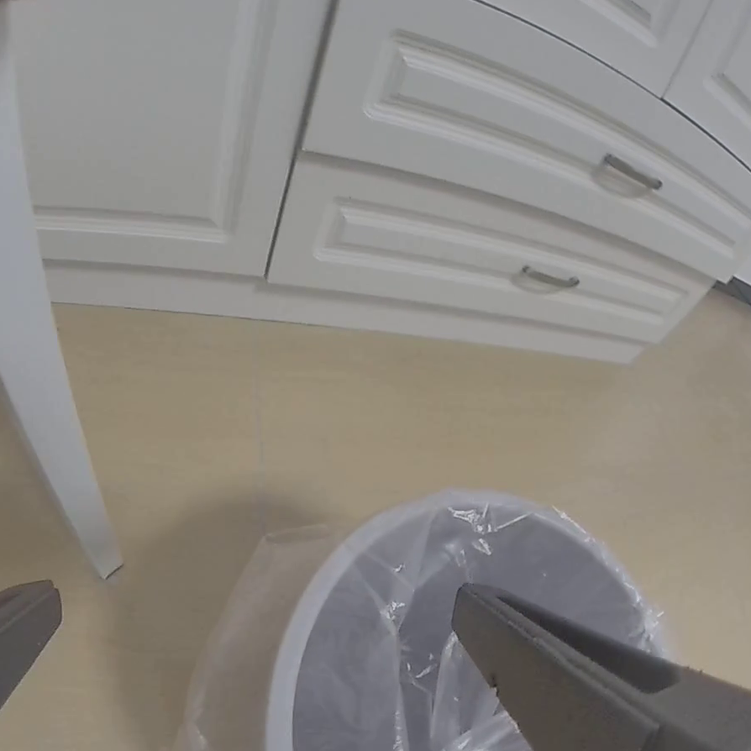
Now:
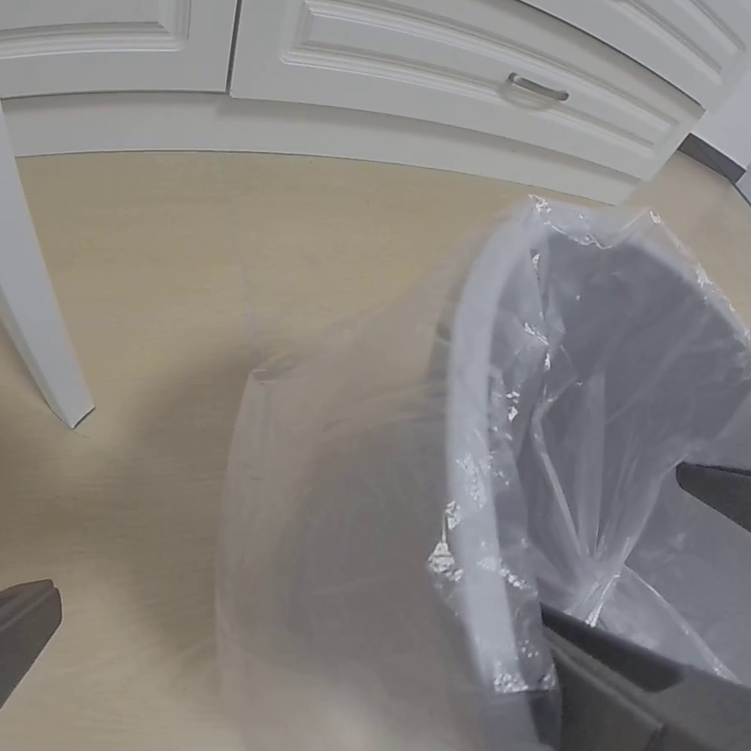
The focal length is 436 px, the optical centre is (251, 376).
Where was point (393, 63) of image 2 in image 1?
[415, 259]
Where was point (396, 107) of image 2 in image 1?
[415, 294]
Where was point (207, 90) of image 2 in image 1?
[247, 274]
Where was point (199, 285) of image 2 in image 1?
[221, 460]
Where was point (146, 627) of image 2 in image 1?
[145, 745]
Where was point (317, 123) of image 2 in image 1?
[342, 303]
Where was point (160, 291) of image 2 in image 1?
[187, 462]
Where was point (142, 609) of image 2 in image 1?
[144, 731]
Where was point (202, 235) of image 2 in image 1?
[229, 410]
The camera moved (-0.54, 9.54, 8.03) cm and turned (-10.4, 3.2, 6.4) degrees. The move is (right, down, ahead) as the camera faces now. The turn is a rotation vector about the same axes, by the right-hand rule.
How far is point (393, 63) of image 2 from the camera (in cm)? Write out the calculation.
Same point in image 1: (415, 259)
Lens distortion: too large to triangulate
Estimated depth ≈ 42.2 cm
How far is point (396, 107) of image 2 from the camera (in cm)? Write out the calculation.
Same point in image 1: (415, 294)
Lens distortion: too large to triangulate
Estimated depth ≈ 47.3 cm
